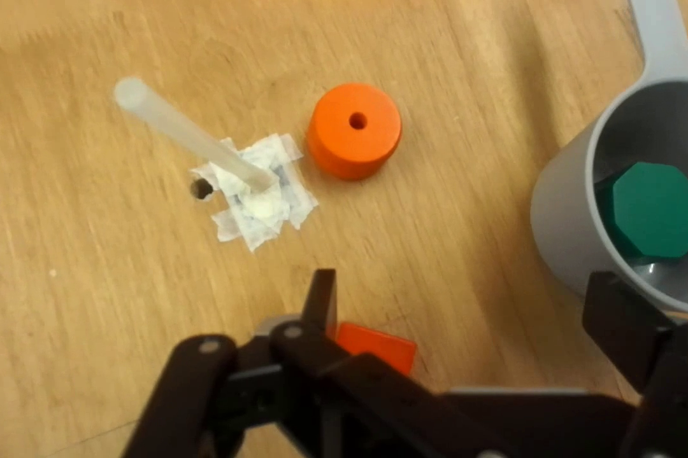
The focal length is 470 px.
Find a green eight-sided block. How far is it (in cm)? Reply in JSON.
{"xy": [658, 210], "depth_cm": 17.3}
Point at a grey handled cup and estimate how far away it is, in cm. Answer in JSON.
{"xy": [559, 217], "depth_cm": 17.7}
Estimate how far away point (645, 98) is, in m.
0.172
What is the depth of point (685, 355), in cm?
10.0
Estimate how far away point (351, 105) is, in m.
0.191
